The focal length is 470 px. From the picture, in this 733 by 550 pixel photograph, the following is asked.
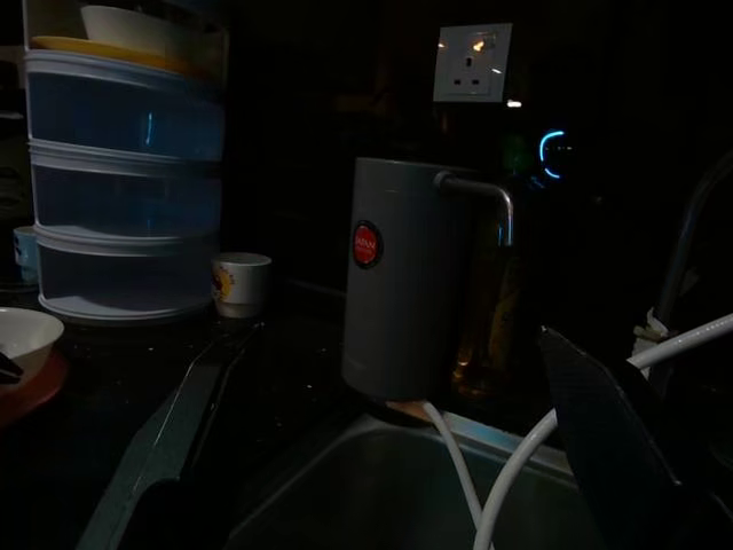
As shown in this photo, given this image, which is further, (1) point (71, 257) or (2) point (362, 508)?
(1) point (71, 257)

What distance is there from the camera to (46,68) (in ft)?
1.66

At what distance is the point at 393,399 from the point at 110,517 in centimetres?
43.3

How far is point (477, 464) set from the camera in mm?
445

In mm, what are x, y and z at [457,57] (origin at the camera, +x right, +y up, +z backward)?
(104, 233, -512)

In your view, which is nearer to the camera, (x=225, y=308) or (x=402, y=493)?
(x=402, y=493)

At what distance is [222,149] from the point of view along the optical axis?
2.189 feet

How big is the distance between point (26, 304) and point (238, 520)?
45.2cm

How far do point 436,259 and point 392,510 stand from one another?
0.845 ft

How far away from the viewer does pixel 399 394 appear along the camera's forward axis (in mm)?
475

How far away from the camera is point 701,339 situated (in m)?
0.32

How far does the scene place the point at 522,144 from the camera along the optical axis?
465 millimetres

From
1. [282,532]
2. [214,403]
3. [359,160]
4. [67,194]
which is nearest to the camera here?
[214,403]

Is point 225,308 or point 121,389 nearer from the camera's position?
point 121,389

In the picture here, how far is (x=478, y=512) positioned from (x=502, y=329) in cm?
17.6

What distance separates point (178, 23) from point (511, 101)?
16.73 inches

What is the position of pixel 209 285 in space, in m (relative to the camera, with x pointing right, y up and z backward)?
(-0.229, -0.028, -0.675)

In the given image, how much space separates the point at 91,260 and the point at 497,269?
0.51 m

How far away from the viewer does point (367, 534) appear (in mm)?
442

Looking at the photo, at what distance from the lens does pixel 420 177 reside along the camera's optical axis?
1.380ft

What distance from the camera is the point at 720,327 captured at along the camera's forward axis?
315 mm

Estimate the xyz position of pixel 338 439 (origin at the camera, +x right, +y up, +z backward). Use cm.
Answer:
(-2.6, -17.0, -45.3)

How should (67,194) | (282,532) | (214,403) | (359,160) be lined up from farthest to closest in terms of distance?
(67,194) > (359,160) > (282,532) > (214,403)
